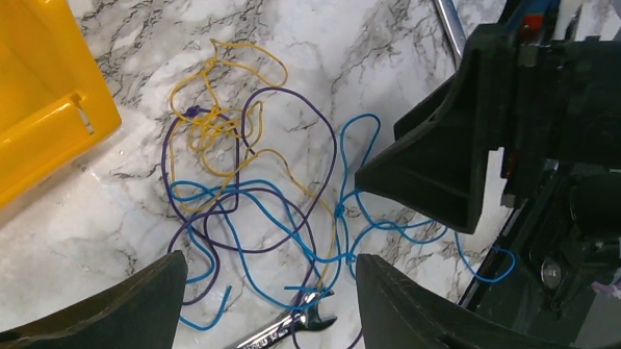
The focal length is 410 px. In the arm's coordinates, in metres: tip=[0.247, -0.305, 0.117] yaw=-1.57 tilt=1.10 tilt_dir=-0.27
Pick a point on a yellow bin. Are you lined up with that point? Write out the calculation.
Yellow bin: pixel (4, 83)
Going straight down, the gripper lands at: (202, 271)
Offset right in the image ≈ -0.103 m
Offset up in the image ≈ 0.090 m
Image right, in the arm's axes = (cos(yaw), sin(yaw)) = (cos(-1.57), sin(-1.57)) = (0.001, -1.000)
Image up, in the arm's axes = (-sin(yaw), cos(yaw)) = (1.000, 0.001)
Move = offset right × image right + offset up × image up = -0.103 × (0.001, -1.000) + 0.090 × (1.000, 0.001) = (0.090, 0.103) m
New position = tip + move = (0.247, -0.305) + (0.090, 0.103) = (0.337, -0.202) m
Length of the move = √(0.090² + 0.103²) = 0.137 m
Lined up (within 0.02 m)? 0.137 ≥ 0.02, so no
